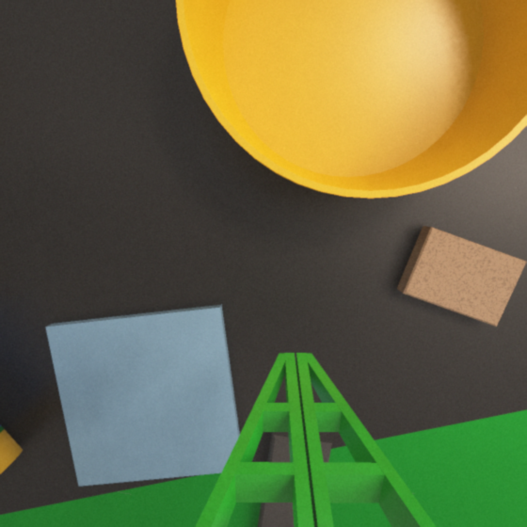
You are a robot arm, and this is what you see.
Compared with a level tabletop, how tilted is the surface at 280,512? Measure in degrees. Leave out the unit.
0
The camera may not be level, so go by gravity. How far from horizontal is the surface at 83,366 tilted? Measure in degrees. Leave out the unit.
0
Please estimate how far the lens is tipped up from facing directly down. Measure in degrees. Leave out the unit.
9
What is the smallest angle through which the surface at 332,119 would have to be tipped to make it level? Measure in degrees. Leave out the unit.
0
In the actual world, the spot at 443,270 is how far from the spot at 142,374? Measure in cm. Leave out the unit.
16.7
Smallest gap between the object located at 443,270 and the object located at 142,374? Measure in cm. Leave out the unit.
9.4
